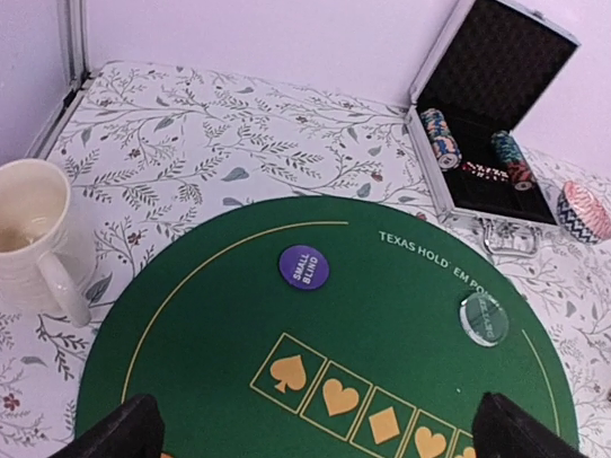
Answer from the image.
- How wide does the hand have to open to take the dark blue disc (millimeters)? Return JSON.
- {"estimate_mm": 46}
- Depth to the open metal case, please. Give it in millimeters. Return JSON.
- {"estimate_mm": 551}
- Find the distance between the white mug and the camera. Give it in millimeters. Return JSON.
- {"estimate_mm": 264}
